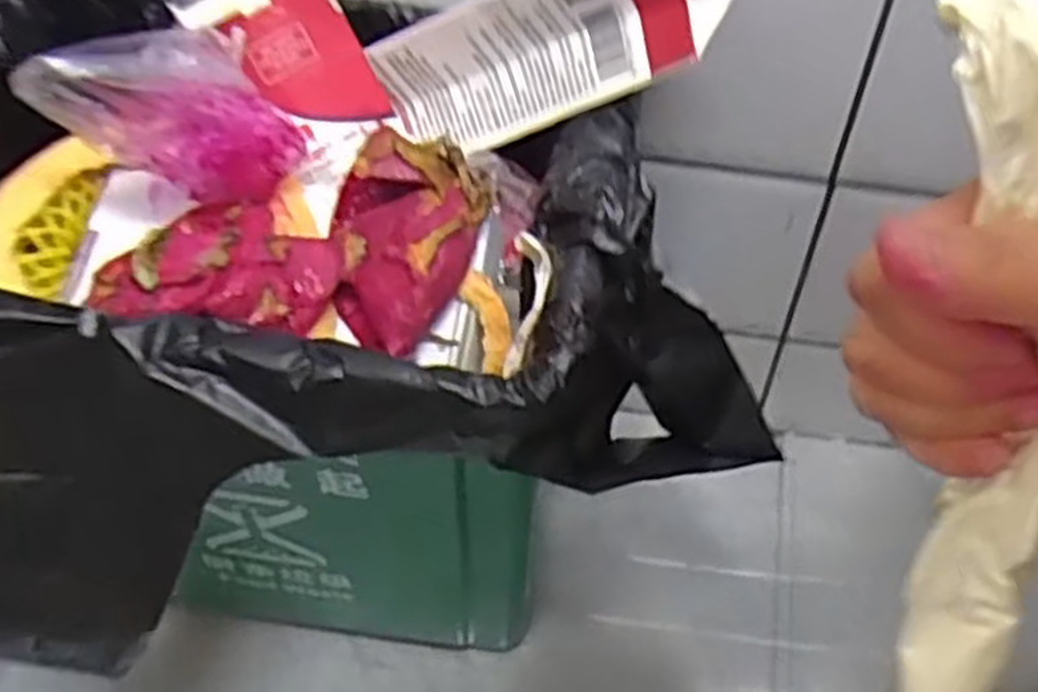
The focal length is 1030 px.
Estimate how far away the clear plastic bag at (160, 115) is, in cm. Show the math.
Edges: (36, 54), (270, 195)
True size: about 11.4 cm
Size in the image = sqrt((270 - 36)^2 + (195 - 54)^2) = 273 px
Depth = focal length * true size / size in the image = 1030 * 11.4 / 273 = 43.0 cm
